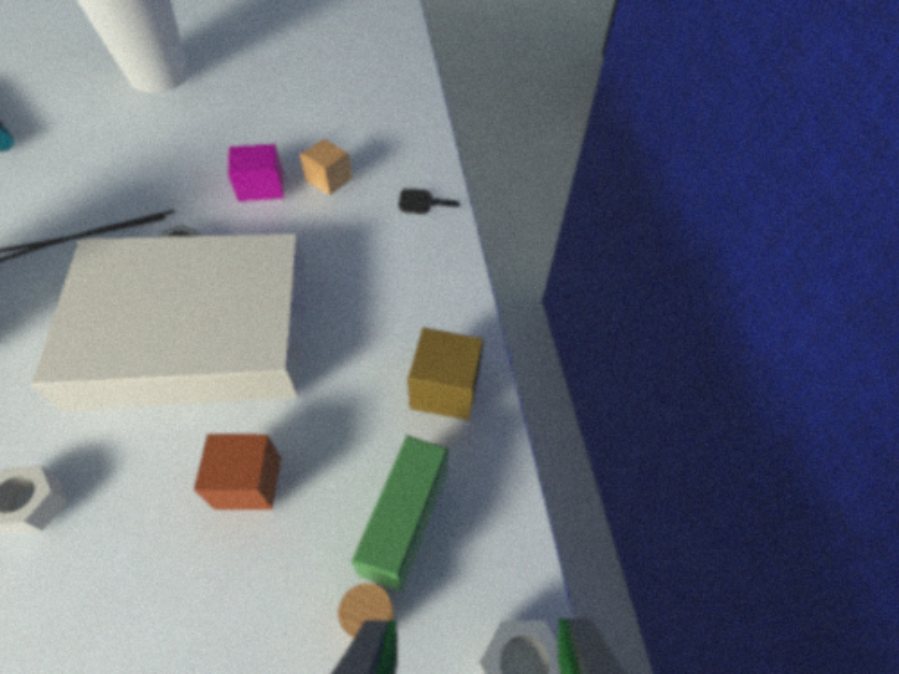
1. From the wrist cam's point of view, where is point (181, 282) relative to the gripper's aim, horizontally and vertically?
left: 19.0 cm, up: 7.9 cm
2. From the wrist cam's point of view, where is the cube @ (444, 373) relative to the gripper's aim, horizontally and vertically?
left: 2.0 cm, up: 2.5 cm
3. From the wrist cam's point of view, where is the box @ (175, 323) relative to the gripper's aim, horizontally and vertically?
left: 18.5 cm, up: 5.4 cm
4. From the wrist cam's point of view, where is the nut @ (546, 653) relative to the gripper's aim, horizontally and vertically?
right: 3.4 cm, down: 10.3 cm
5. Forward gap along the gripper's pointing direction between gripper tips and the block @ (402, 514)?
16.0 cm
